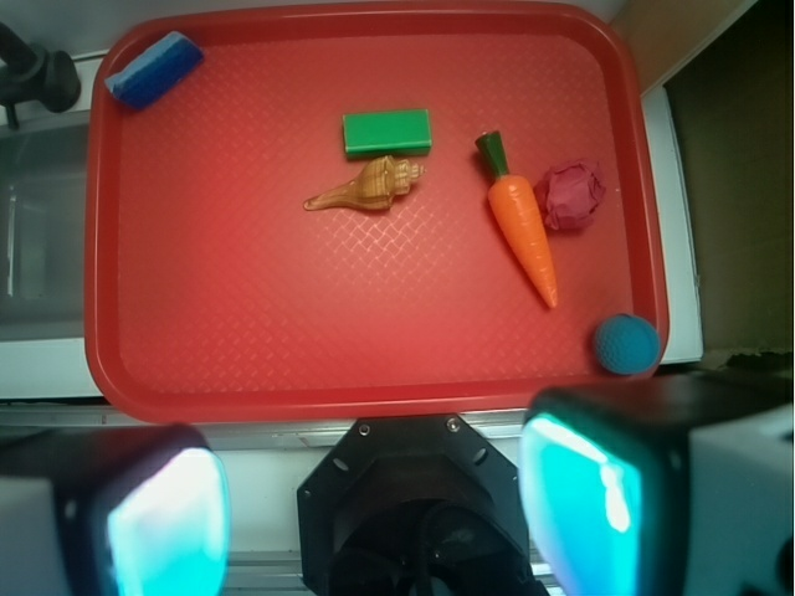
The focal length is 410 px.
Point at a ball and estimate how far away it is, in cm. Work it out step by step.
Position in the image: (624, 344)
Edges: (594, 345), (661, 345)
Apparent size = 661 − 594 = 67 px
Physical size ≈ 4.7 cm
Distance = focal length × physical size / apparent size = 410 × 4.7 / 67 = 28.8 cm
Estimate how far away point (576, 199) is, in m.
0.299
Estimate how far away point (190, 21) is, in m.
0.313
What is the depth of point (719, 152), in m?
0.293
